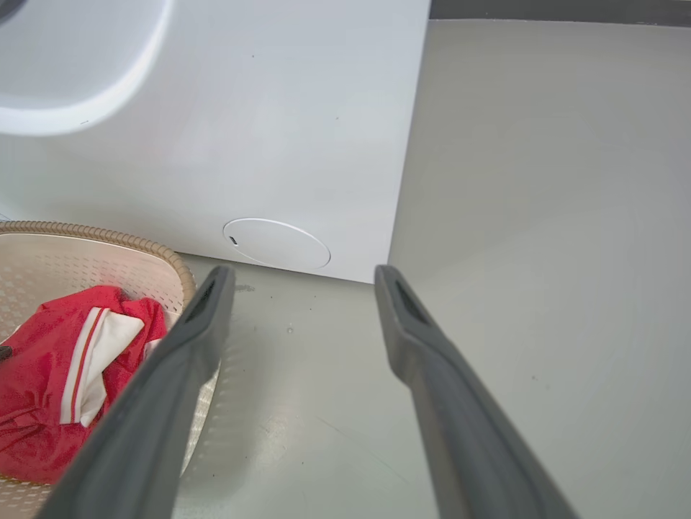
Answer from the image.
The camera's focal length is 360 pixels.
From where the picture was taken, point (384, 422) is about 0.368 m away.
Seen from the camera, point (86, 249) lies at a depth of 0.329 m.
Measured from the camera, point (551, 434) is 0.362 m away.
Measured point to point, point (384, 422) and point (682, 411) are 0.287 m apart.
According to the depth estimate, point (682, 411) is 0.367 m from the camera.
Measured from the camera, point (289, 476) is 0.347 m away.
